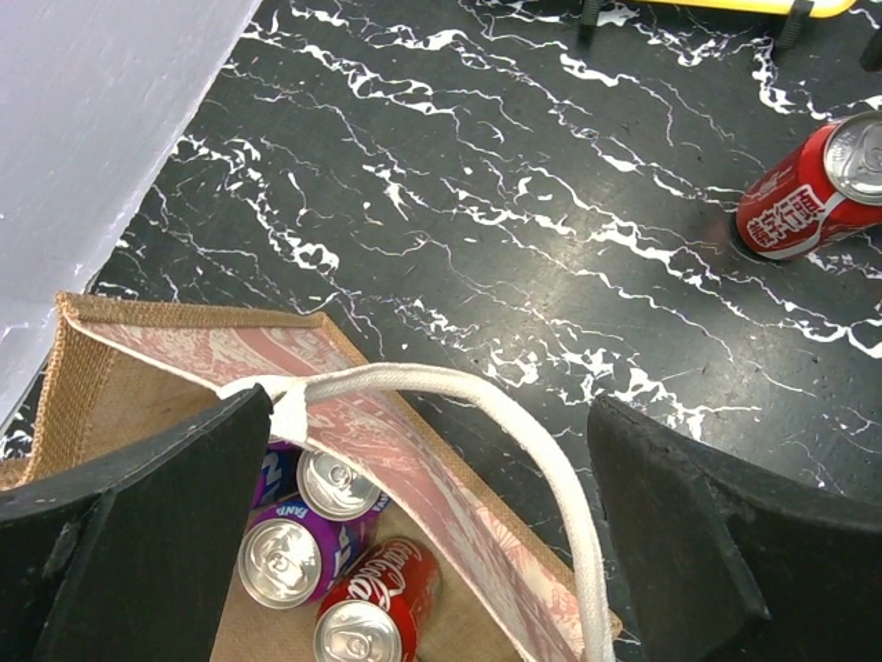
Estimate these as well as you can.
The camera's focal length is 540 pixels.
How far ahead of the fingertips, in the direction they point, is the red cola can at (819, 199)? Tell me briefly. Answer: Around 17.6 cm forward.
Can you see if the bag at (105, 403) is left of the fingertips? True or false? Answer: True.
How far are the tips of the gripper jaws from the purple can at (295, 552)? Answer in a sentence. Answer: That's about 22.8 cm.
Along the gripper's pointing direction, would the bag lie beyond a 7.5 cm advance? True or false? Answer: False.
